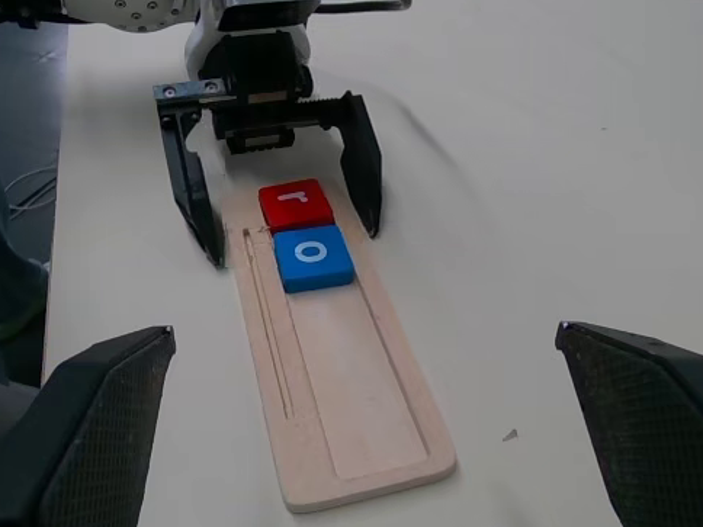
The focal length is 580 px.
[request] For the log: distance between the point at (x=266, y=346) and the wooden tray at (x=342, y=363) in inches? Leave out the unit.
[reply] 1.3
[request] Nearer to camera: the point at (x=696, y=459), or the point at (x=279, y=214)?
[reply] point at (x=696, y=459)
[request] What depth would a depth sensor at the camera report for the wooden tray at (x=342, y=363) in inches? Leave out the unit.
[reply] 9.1
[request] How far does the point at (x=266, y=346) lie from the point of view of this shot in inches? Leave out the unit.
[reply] 9.3
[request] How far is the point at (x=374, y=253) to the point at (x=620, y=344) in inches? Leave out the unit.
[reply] 7.8
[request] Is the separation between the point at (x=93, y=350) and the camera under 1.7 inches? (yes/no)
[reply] no
